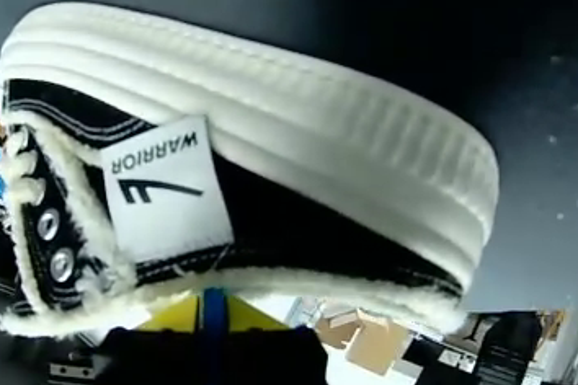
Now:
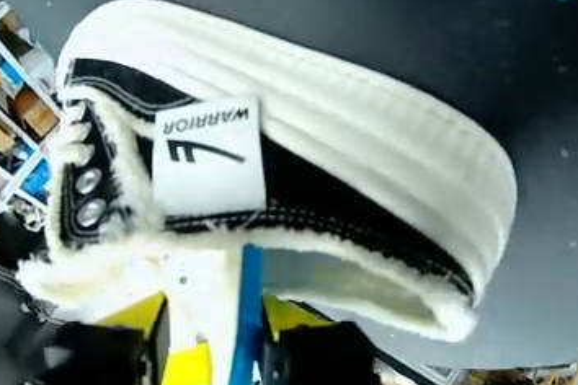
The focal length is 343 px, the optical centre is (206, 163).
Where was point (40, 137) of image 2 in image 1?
[1, 140]
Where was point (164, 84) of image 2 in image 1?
[103, 103]
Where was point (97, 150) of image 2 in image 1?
[48, 186]
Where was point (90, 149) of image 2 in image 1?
[41, 184]
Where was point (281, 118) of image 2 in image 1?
[233, 132]
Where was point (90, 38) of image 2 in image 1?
[21, 54]
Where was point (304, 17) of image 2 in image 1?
[245, 11]
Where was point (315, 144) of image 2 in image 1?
[275, 159]
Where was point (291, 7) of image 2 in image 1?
[228, 2]
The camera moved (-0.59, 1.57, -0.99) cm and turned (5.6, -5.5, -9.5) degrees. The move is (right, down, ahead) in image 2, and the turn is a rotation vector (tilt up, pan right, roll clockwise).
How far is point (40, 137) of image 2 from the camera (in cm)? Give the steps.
Same point in image 1: (1, 140)
Lens distortion: too large to triangulate
Depth ≈ 279.5 cm
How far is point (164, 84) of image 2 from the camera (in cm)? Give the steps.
Same point in image 1: (103, 103)
Lens distortion: small
Without the rotation = (103, 103) rotated by (-5.6, 5.5, 9.5) degrees = (147, 125)
Disparity in y = 125 - 84 = 41 px
Pixels from centre = 125 - 163 = -38 px
Depth = (focal length * move down - pixels from centre * move ahead) / disparity = (343 * 1.57 - (-38) * (-0.99)) / 41 = (538.51 - 37.62) / 41 = 500.89 / 41 = 12.2 cm
